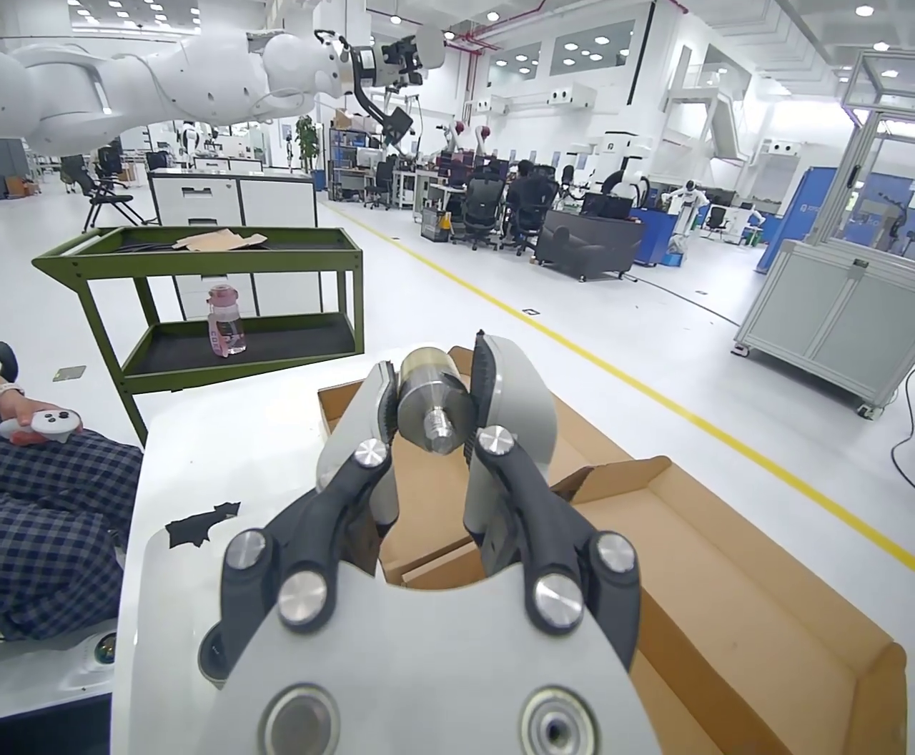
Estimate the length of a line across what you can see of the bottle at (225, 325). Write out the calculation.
Actual size ≈ 21.7 cm
Endpoints: (218, 284), (230, 354)
Size in the image = √((230 − 218)² + (354 − 284)²) = 71 px
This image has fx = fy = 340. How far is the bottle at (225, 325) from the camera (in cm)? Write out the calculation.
Distance = focal length × actual size ÷ size in the image = 340 × 21.7 ÷ 71 = 103.9 cm
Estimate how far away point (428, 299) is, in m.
2.690
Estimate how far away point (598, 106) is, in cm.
474.3
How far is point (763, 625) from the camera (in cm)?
33.0
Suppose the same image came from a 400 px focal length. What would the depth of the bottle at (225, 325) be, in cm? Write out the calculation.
Distance = focal length × actual size ÷ size in the image = 400 × 21.7 ÷ 71 = 122.3 cm
